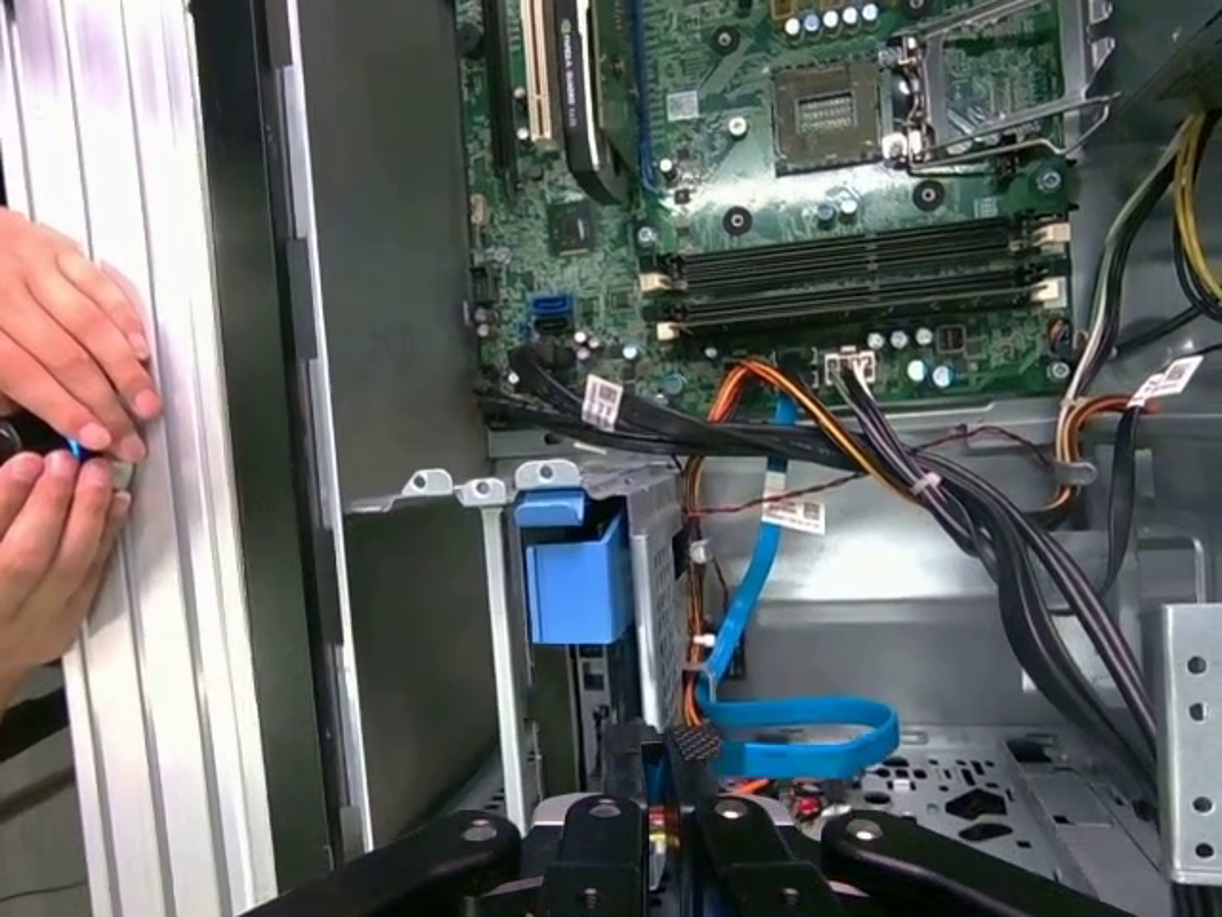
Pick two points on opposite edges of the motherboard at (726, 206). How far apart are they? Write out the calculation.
Actual size ≈ 24.7 cm
Endpoints: (470, 206), (1072, 206)
Apparent size = 1072 − 470 = 602 px
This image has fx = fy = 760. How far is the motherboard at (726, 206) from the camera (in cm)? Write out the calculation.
Depth = focal length × actual size / apparent size = 760 × 24.7 / 602 = 31.2 cm
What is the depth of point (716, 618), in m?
0.314
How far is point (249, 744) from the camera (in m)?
0.421
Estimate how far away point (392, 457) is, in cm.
24.4
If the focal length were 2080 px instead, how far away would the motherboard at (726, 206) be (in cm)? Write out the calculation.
Depth = focal length × actual size / apparent size = 2080 × 24.7 / 602 = 85.3 cm
